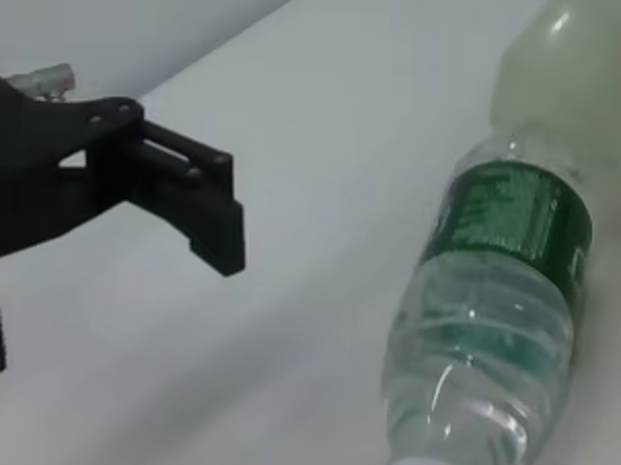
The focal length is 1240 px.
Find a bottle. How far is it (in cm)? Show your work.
Position in the image: (478, 365)
Edge pixels: (392, 333), (567, 367)
Apparent span = √((567 - 392)² + (367 - 333)²) = 178 px
Real span ≈ 6.0 cm
Depth = focal length × real span / apparent span = 1240 × 6.0 / 178 = 41.8 cm
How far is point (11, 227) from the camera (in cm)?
36.6
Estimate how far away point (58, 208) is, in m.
0.377
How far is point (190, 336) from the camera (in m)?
0.583
